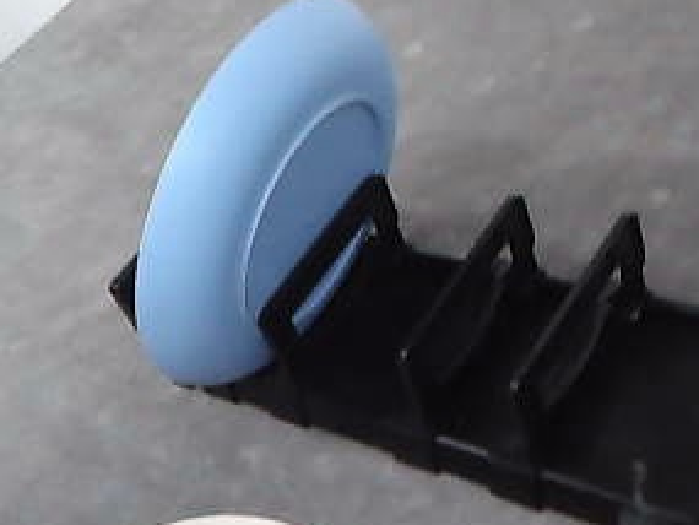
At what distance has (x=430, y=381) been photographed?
0.491 meters

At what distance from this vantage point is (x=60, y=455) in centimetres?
60.8

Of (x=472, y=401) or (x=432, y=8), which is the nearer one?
(x=472, y=401)

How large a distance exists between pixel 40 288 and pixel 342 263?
0.857ft

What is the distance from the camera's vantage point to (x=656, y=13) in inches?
27.93

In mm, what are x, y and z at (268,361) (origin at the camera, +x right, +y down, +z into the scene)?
(-40, 49, 547)

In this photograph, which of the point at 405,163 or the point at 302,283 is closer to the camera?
the point at 302,283

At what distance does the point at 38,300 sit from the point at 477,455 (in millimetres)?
359

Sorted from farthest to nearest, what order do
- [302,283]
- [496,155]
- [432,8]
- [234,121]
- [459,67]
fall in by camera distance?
[432,8]
[459,67]
[496,155]
[302,283]
[234,121]

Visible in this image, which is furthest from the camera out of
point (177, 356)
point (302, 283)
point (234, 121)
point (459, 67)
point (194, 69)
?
point (194, 69)

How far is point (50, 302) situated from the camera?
715 millimetres

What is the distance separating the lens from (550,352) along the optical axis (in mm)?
461

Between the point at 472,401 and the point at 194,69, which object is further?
the point at 194,69

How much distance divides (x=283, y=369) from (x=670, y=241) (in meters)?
0.203

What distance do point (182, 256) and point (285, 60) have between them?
0.309ft

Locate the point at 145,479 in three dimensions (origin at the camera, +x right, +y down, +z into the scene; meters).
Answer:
(-0.106, 0.114, 0.572)

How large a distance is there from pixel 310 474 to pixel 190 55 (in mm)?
459

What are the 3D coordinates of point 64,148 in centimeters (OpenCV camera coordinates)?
(-22.2, -8.9, 85.6)

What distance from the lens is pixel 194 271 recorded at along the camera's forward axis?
1.521 feet

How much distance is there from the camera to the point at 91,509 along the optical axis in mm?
570

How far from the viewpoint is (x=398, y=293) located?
0.587m

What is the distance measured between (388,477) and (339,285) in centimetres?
10.6

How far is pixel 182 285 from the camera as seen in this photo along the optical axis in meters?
0.466
